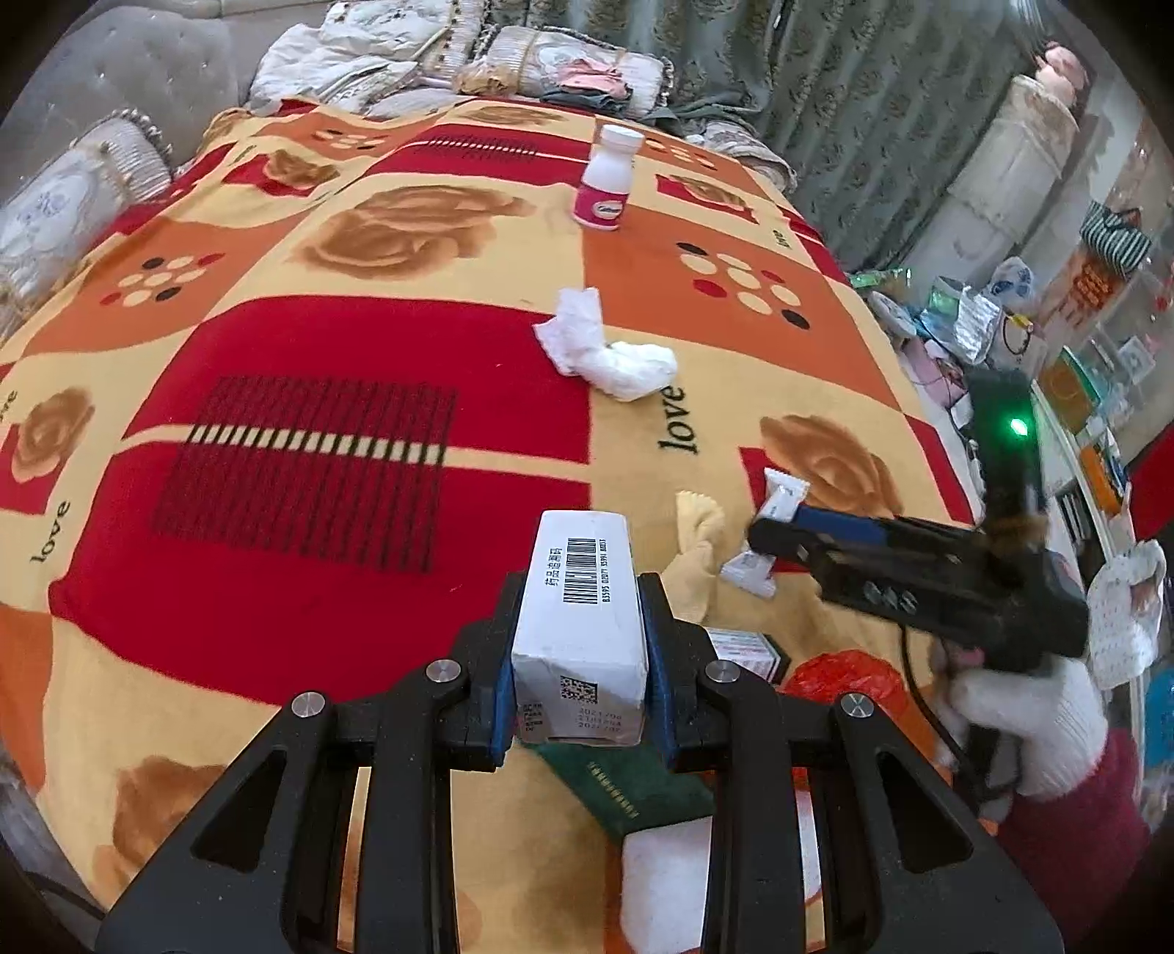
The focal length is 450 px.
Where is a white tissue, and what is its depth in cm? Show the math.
Location: (621, 369)
Opposite edges: (555, 312), (652, 392)
Size in pixels = √((652 - 555)² + (392 - 312)²) = 126 px
Physical size ≈ 7.2 cm
Depth = focal length · physical size / size in pixels = 450 · 7.2 / 126 = 25.7 cm
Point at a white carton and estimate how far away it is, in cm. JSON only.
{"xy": [580, 657], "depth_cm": 8.5}
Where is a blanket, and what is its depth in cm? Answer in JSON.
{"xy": [291, 428], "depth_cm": 20.5}
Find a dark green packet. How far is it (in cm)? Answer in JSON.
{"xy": [629, 789], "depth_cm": 14.7}
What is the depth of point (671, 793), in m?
0.15
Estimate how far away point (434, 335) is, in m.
0.27
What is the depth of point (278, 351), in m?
0.23
